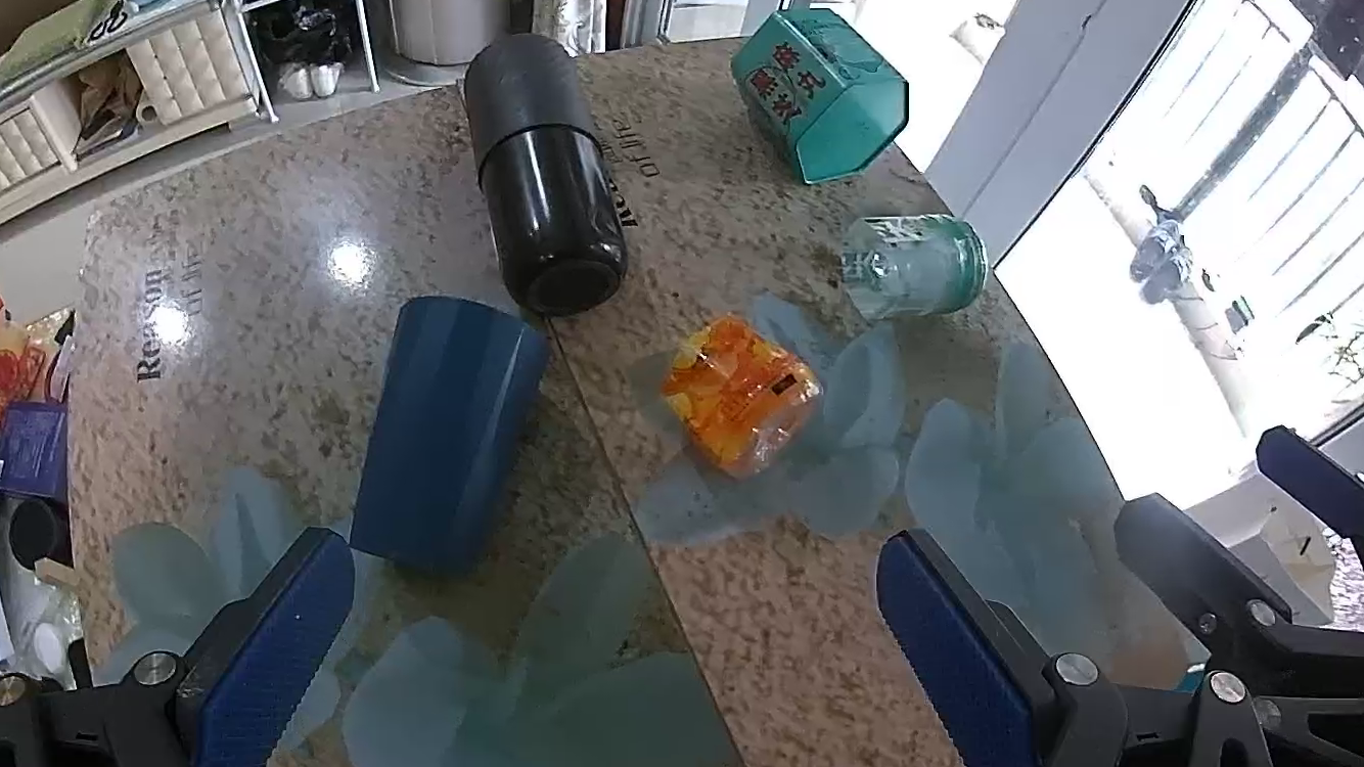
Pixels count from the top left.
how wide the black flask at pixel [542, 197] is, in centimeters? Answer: 7.1 centimeters, roughly.
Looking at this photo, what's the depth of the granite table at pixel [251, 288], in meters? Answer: It's roughly 0.342 meters from the lens.
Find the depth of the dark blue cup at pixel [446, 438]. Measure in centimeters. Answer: About 25.3 centimeters.
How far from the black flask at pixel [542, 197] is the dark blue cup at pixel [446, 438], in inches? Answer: Approximately 5.2 inches.
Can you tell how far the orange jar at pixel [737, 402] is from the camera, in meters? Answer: Depth: 0.275 meters.
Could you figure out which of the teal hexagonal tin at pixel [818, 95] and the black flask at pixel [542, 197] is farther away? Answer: the teal hexagonal tin
